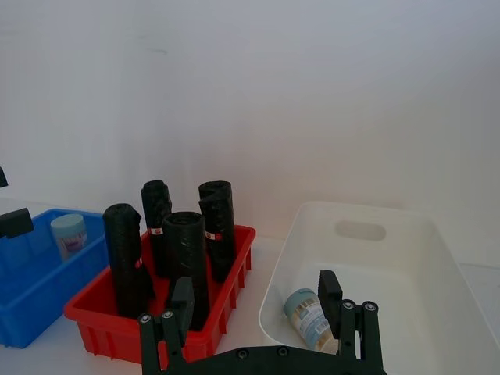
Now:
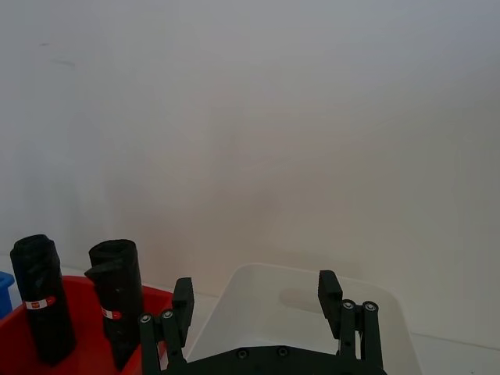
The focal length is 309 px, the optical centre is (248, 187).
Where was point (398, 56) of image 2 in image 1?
[435, 25]
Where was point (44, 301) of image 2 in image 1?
[161, 229]
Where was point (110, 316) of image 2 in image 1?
[213, 237]
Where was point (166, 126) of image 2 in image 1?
[240, 96]
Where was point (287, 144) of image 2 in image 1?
[340, 105]
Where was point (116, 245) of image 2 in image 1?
[216, 184]
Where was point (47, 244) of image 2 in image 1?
[163, 187]
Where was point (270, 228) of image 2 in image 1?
[326, 177]
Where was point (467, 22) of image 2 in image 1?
out of view
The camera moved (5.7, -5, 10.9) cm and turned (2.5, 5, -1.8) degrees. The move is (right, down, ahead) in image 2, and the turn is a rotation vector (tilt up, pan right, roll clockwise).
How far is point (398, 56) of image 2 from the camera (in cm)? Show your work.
Same point in image 1: (435, 25)
Lens distortion: small
Without the rotation = (435, 25) rotated by (-2.5, -5, 1.8) degrees = (401, 54)
Disparity in x = 401 − 398 = 3 px, too small to triangulate
Depth ≈ 34.0 cm
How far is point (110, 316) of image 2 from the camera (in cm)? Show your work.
Same point in image 1: (213, 237)
Lens distortion: small
Without the rotation = (213, 237) rotated by (-2.5, -5, 1.8) degrees = (183, 250)
Disparity in x = 183 − 110 = 73 px
Pixels from centre = 183 − 248 = -65 px
Depth = (focal length × move right − pixels from centre × move ahead) ÷ disparity = (309 × 5.7 − (-65) × 10.9) ÷ 73 = (1761.3 − (-708.5)) ÷ 73 = 2469.8 ÷ 73 = 33.8 cm
